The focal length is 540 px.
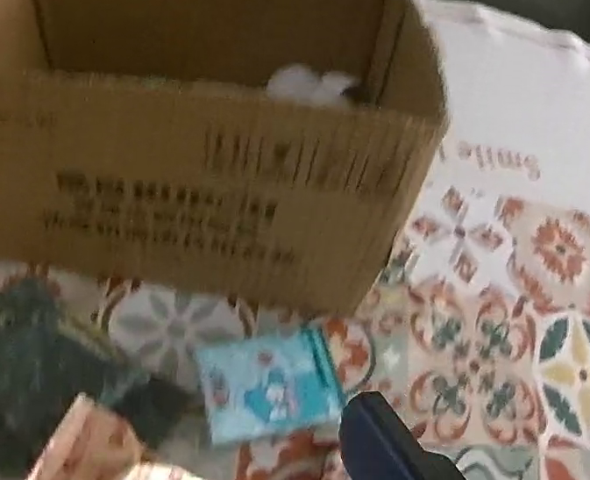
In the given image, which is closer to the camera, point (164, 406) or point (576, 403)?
point (164, 406)

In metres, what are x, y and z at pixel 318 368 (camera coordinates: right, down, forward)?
(0.014, 0.065, 0.274)

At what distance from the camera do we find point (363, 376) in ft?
0.997

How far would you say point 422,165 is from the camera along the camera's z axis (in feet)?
0.707

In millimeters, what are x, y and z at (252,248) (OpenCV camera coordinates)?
(-21, 4, 269)

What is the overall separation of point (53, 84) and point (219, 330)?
17.1cm

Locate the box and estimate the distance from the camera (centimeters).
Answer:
(187, 165), 22.3 centimeters

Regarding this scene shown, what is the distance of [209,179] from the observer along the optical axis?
0.751 ft

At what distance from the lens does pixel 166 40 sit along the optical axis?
329 millimetres

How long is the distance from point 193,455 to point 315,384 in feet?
0.240

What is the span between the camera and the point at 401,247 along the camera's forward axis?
1.185 feet

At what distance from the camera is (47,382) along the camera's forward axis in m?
0.246

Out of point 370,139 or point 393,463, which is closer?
point 393,463

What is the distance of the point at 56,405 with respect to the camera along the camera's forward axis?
0.239 metres

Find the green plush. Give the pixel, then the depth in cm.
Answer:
(38, 376), 24.6 cm

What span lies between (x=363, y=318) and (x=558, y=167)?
0.253 m

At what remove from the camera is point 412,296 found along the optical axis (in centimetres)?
34.1

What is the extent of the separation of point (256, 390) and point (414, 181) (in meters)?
0.125

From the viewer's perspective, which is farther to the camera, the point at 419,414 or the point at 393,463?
the point at 419,414
